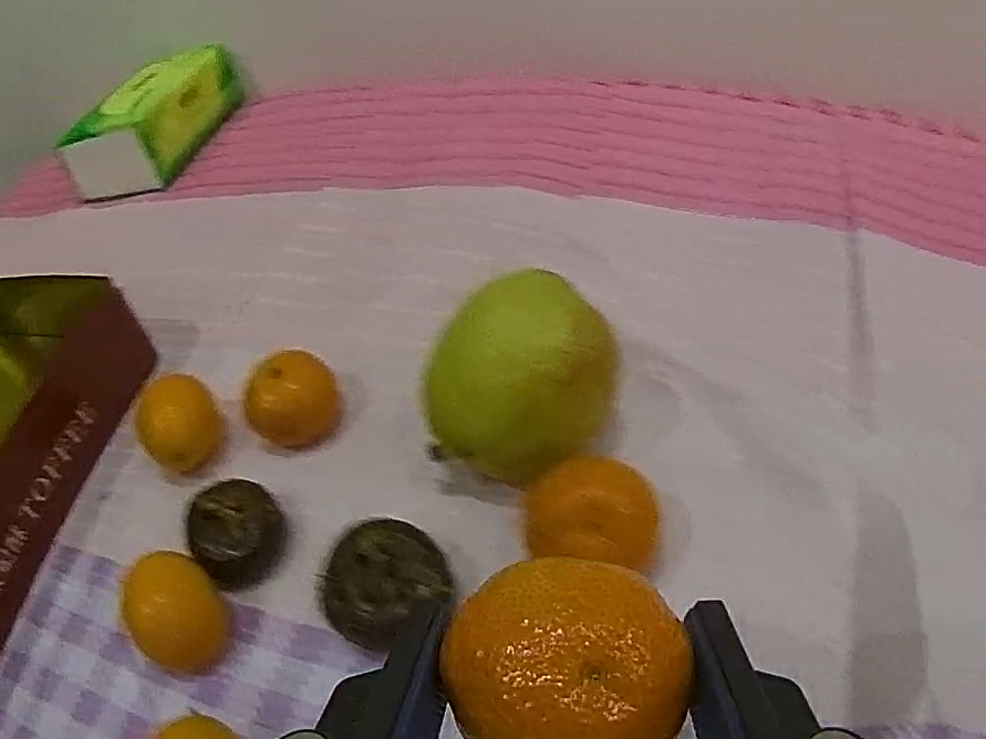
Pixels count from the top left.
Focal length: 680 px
Operator: Across, is the green pear-like fruit bigger than 1 inch?
Robot: yes
Operator: Between the tangerine at 566,659 and the green pear-like fruit at 522,370, how far is it? Answer in a sentence.
Robot: The distance is about 4.5 inches.
